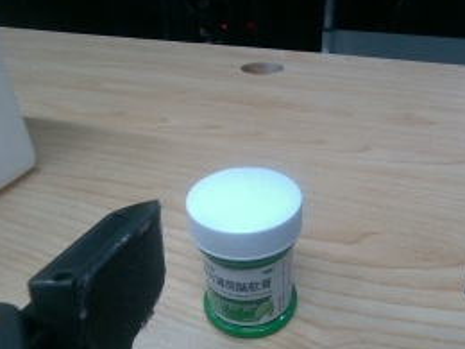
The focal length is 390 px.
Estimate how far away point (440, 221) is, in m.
0.213
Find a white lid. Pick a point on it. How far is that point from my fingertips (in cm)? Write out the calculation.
Where the fingertips would meet: pixel (309, 228), depth ≈ 11.2 cm
White lid: pixel (245, 201), depth ≈ 13.2 cm
Ahead = object depth - fingertip depth = 13.2 - 11.2 = 2.0 cm
Right of the fingertips ≈ -2.0 cm
Down from the fingertips ≈ -0.8 cm
Total distance = √(ahead² + right² + down²) = √(2.0² + (-2.0)² + (-0.8)²) = 2.9 cm
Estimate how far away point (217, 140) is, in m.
0.293
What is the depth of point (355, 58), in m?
0.479
